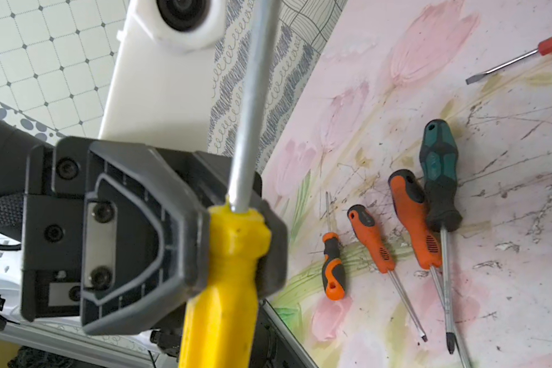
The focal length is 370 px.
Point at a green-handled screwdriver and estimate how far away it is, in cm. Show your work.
Pixel: (437, 147)
Endpoints: (437, 119), (448, 350)
Span in the image = √((448 - 437)² + (350 - 119)²) = 231 px
True span ≈ 20.1 cm
Distance from the camera = focal length · true span / span in the image = 370 · 20.1 / 231 = 32.2 cm
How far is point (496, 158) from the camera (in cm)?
33.2
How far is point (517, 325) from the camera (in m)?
0.273
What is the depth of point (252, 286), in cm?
8.7
